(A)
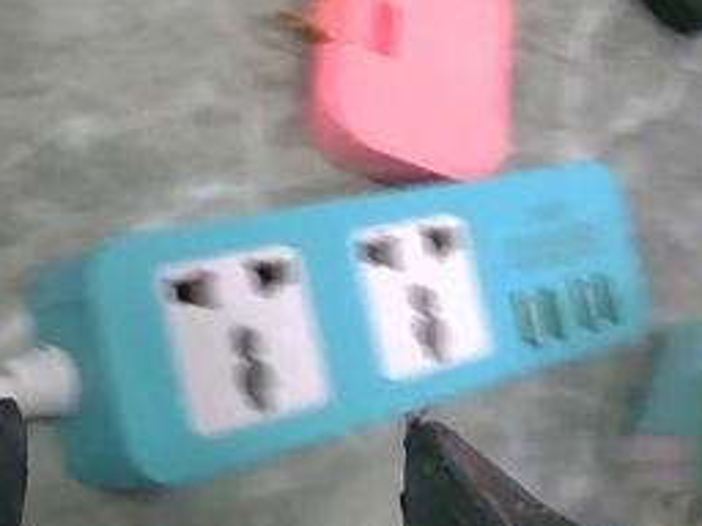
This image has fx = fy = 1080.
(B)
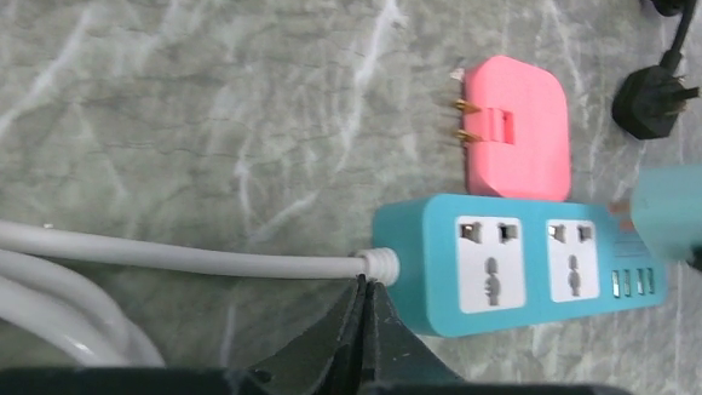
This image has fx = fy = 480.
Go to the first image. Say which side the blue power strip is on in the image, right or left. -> left
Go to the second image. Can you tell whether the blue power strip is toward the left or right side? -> right
